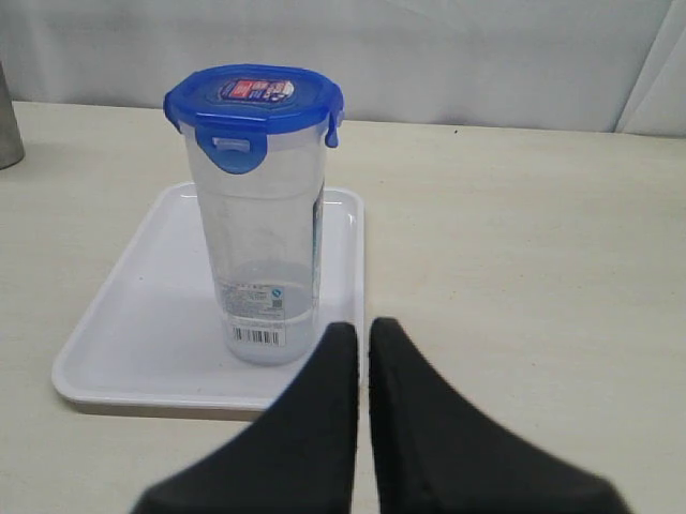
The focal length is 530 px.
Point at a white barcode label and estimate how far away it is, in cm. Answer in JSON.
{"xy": [243, 334], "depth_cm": 34.3}
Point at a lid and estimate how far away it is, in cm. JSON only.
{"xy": [237, 104], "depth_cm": 24.2}
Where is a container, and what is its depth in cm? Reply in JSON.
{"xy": [255, 123], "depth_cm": 23.1}
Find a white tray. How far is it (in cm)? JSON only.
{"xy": [146, 347], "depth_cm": 36.6}
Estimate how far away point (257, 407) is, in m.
0.320
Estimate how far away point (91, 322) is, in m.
0.375
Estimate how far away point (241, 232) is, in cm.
28.0
